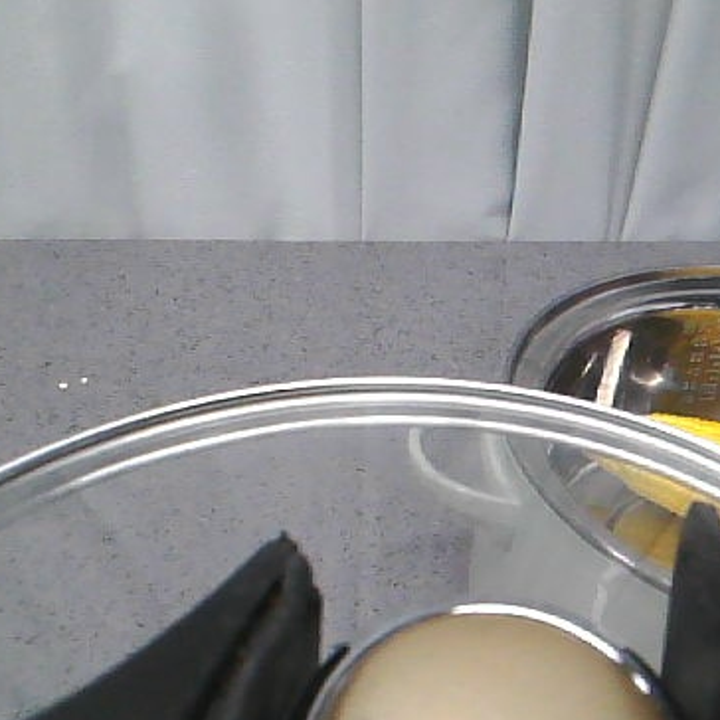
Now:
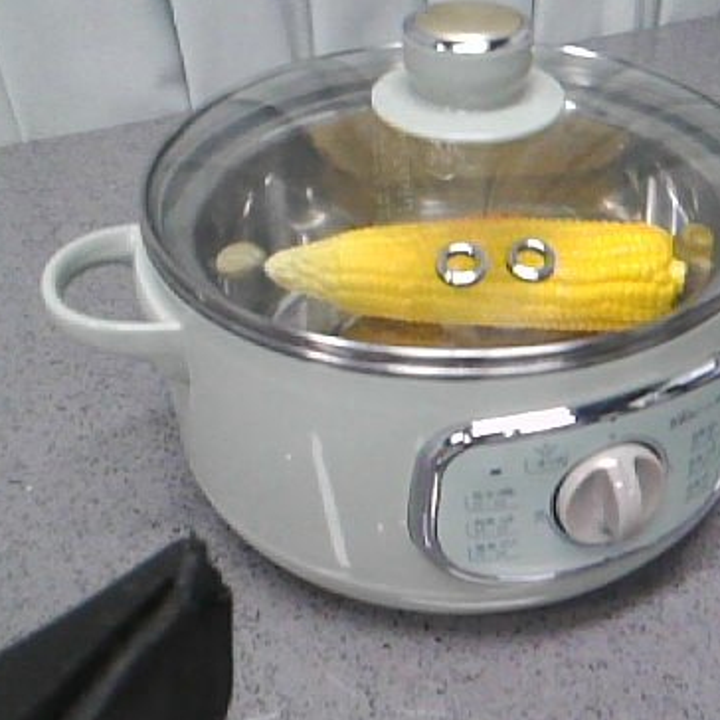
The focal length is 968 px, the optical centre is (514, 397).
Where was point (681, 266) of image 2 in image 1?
out of view
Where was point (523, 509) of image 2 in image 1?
out of view
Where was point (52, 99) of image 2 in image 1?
[395, 210]
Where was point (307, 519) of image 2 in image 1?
hidden
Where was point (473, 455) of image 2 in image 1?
out of view
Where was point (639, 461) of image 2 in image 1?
out of view
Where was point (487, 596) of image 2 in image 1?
out of view
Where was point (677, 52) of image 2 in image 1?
out of view
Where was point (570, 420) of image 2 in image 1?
out of view
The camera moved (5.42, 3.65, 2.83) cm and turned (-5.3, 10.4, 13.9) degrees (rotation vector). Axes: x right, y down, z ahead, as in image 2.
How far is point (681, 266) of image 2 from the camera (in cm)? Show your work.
Same point in image 1: out of view, so can't triangulate
Depth by eye ≈ 39.9 cm
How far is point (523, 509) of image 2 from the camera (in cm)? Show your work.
Same point in image 1: out of view, so can't triangulate
Depth by eye ≈ 30.7 cm
